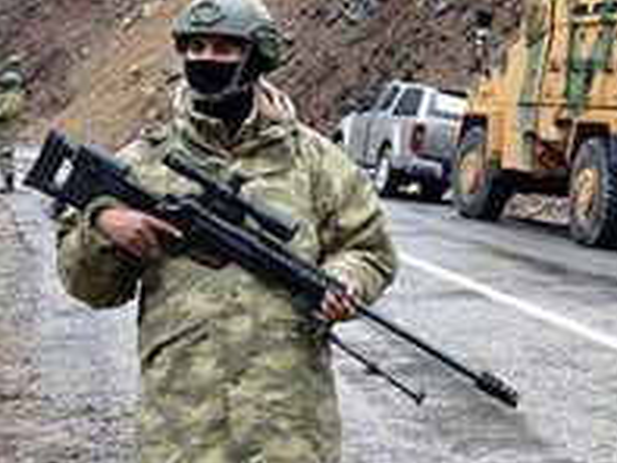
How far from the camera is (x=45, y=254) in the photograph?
683 inches

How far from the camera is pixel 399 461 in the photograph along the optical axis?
8134mm

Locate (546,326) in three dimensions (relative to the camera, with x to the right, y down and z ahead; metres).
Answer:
(1.47, 0.59, 12.01)

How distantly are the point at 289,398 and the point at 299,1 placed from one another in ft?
125

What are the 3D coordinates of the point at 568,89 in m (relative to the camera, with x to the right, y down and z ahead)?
(2.50, -1.37, 18.69)

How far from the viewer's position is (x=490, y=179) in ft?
68.5

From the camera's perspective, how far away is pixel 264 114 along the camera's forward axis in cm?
459

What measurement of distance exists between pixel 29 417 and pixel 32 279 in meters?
5.88

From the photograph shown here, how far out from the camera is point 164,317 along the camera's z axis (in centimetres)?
455

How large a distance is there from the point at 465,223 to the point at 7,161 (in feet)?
21.6

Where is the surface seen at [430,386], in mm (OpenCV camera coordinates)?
(621, 787, 9934)

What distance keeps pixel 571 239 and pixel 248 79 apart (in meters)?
14.5

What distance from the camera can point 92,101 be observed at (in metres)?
46.8

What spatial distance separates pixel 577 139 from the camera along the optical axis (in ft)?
60.7

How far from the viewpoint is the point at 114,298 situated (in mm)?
4649

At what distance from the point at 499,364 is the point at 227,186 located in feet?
20.5

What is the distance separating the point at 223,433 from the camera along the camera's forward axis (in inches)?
173

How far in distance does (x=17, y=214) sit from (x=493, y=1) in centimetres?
1308
